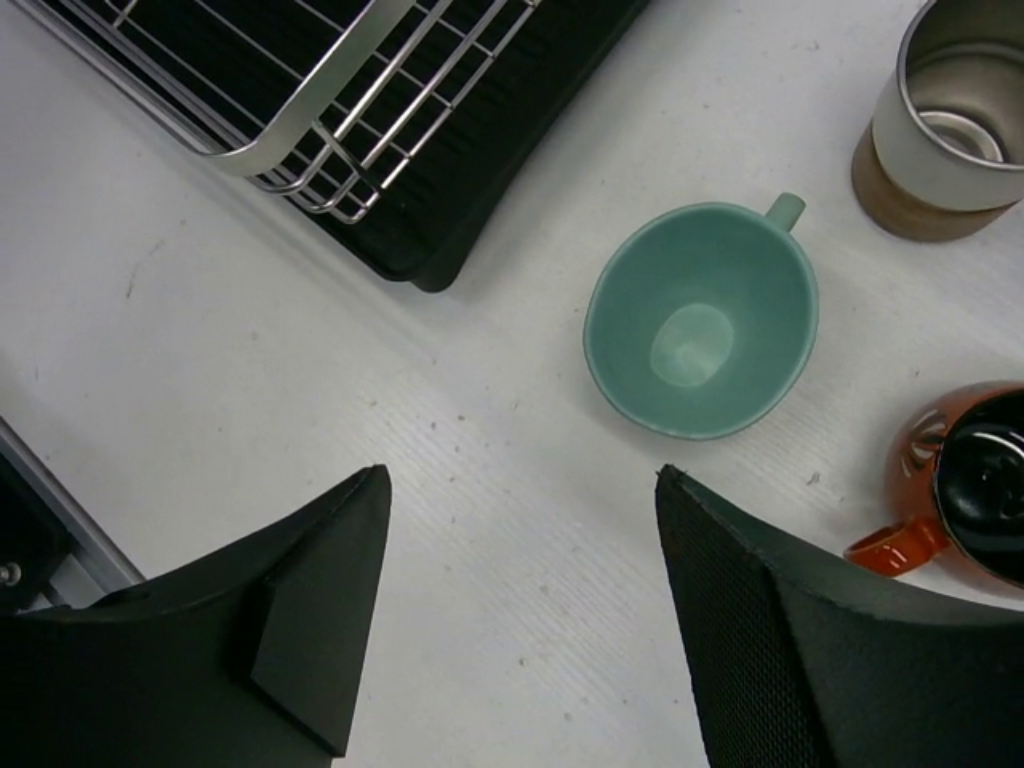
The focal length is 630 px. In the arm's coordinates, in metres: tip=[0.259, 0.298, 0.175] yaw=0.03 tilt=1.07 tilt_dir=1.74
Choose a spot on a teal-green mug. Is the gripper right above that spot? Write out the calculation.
Teal-green mug: at (701, 319)
Spot straight below the gripper: (603, 486)
Gap right in the picture: about 0.049 m
Gap up in the picture: about 0.079 m
Picture right, in the arm's axes = (cos(yaw), sin(yaw)) = (cos(0.03), sin(0.03)) = (1.000, 0.030)
Picture up, in the arm's axes = (-sin(yaw), cos(yaw)) = (-0.030, 1.000)
Move = gap right * picture right + gap up * picture up = 0.049 * (1.000, 0.030) + 0.079 * (-0.030, 1.000) = (0.047, 0.080) m
Target = tip + move = (0.259, 0.298) + (0.047, 0.080) = (0.306, 0.378) m
Distance to move = sqrt(0.047^2 + 0.080^2) = 0.093 m
Lined up (within 0.02 m)? 0.093 >= 0.02, so no
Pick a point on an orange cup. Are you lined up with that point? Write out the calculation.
Orange cup: at (976, 519)
Spot straight below the gripper: (603, 486)
Gap right in the picture: about 0.157 m
Gap up in the picture: about -0.015 m
Picture right, in the arm's axes = (cos(yaw), sin(yaw)) = (cos(0.03), sin(0.03)) = (1.000, 0.030)
Picture up, in the arm's axes = (-sin(yaw), cos(yaw)) = (-0.030, 1.000)
Move = gap right * picture right + gap up * picture up = 0.157 * (1.000, 0.030) + (-0.015) * (-0.030, 1.000) = (0.157, -0.010) m
Target = tip + move = (0.259, 0.298) + (0.157, -0.010) = (0.416, 0.288) m
Distance to move = sqrt(0.157^2 + (-0.010)^2) = 0.157 m
Lined up (within 0.02 m)? 0.157 >= 0.02, so no
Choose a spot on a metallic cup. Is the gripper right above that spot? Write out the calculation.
Metallic cup: at (940, 152)
Spot straight below the gripper: (603, 486)
Gap right in the picture: about 0.129 m
Gap up in the picture: about 0.112 m
Picture right, in the arm's axes = (cos(yaw), sin(yaw)) = (cos(0.03), sin(0.03)) = (1.000, 0.030)
Picture up, in the arm's axes = (-sin(yaw), cos(yaw)) = (-0.030, 1.000)
Move = gap right * picture right + gap up * picture up = 0.129 * (1.000, 0.030) + 0.112 * (-0.030, 1.000) = (0.126, 0.116) m
Target = tip + move = (0.259, 0.298) + (0.126, 0.116) = (0.385, 0.414) m
Distance to move = sqrt(0.126^2 + 0.116^2) = 0.171 m
Lined up (within 0.02 m)? 0.171 >= 0.02, so no
